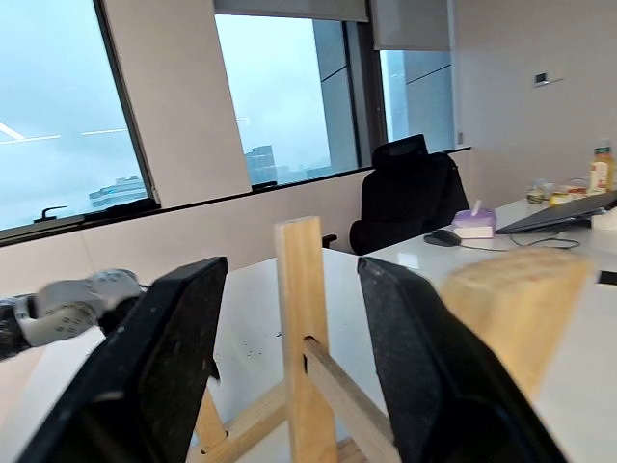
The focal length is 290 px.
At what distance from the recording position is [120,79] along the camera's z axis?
4.080 ft

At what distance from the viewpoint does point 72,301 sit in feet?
1.02

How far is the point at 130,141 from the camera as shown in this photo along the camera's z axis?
54.02 inches

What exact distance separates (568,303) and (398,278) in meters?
0.05

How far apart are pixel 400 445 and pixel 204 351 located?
0.188 feet

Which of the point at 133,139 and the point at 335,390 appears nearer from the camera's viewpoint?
the point at 335,390

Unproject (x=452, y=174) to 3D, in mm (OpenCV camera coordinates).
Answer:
(726, -354, 1399)

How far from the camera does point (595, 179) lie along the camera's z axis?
92.7 centimetres

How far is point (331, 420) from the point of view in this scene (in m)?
0.23

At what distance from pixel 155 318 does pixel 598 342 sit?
492 millimetres

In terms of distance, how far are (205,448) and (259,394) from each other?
0.10m

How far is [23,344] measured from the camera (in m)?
0.30

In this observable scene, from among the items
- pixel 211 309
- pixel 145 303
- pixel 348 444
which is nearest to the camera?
pixel 145 303

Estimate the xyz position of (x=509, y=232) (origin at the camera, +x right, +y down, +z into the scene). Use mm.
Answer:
(554, -41, 778)

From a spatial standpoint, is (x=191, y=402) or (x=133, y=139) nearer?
(x=191, y=402)

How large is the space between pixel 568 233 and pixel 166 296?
0.92 meters

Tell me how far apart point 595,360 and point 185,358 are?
0.45 metres

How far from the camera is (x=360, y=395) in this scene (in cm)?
17.0

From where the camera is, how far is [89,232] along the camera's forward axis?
1181mm

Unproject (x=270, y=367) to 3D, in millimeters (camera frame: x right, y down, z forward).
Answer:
(-44, 173, 425)

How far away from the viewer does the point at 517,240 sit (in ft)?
2.38

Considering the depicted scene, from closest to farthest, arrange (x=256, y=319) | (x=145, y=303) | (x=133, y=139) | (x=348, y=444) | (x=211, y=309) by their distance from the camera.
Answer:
(x=145, y=303) < (x=211, y=309) < (x=348, y=444) < (x=256, y=319) < (x=133, y=139)
